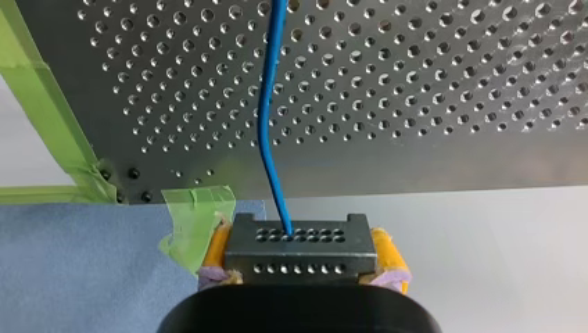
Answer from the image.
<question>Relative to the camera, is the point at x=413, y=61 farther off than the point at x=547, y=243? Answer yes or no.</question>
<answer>no</answer>
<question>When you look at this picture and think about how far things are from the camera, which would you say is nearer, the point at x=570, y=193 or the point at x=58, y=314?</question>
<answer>the point at x=570, y=193</answer>
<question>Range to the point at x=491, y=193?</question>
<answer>15.8 in</answer>
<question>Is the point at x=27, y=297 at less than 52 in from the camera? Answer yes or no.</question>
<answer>yes</answer>
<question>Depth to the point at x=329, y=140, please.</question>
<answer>13.8 in</answer>
